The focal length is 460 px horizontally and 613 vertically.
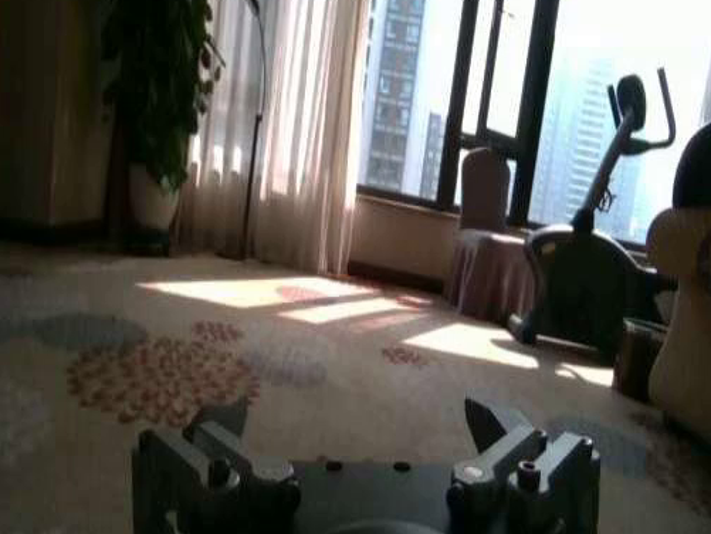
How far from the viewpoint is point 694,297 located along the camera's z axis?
1.815 m

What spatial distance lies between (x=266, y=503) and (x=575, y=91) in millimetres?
4069

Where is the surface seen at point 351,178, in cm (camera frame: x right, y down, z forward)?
(-3.9, -50.1, 346.6)

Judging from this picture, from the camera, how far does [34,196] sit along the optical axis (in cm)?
254.7

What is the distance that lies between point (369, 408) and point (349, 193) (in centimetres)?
210.6

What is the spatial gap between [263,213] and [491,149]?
1754 millimetres

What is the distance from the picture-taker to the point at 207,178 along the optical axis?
11.082 feet

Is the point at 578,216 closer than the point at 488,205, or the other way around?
the point at 578,216

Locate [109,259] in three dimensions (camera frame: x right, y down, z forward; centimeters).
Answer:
(-141.4, -3.3, 257.0)

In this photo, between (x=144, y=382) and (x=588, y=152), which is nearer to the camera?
(x=144, y=382)

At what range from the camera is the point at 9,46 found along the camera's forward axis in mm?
2466

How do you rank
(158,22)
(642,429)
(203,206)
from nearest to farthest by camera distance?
1. (642,429)
2. (158,22)
3. (203,206)

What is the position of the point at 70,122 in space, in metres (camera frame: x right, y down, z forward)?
(-1.713, -0.648, 2.655)

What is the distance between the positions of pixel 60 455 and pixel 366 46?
9.941 ft

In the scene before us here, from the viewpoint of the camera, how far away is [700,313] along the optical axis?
1.780 meters

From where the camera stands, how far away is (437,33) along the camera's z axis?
3.589 meters

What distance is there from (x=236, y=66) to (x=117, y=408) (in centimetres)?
257.3

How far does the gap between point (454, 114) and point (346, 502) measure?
372.0 centimetres

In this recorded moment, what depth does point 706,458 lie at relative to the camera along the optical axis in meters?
1.697

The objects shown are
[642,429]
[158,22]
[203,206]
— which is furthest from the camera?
[203,206]

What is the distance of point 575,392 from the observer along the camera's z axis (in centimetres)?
207.7

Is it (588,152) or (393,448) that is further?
(588,152)

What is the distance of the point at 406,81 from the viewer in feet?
11.811
